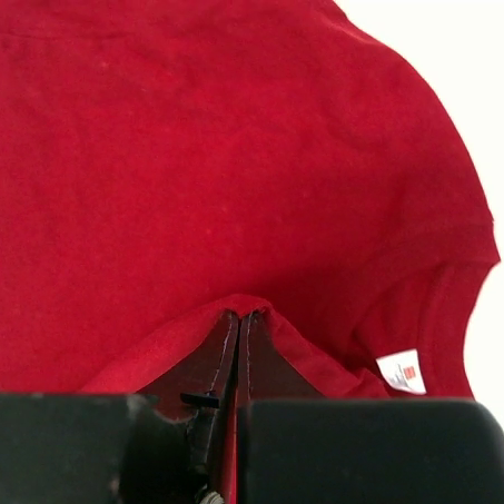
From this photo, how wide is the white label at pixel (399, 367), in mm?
21 millimetres
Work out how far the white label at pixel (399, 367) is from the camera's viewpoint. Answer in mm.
252 millimetres
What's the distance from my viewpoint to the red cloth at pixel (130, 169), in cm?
24.4 centimetres
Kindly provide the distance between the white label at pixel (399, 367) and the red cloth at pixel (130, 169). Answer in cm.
19.1 centimetres
